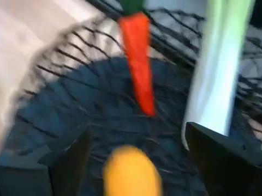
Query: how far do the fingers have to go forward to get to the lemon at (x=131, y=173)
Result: Roughly 4.6 centimetres.
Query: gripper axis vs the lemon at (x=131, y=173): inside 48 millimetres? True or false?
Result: False.
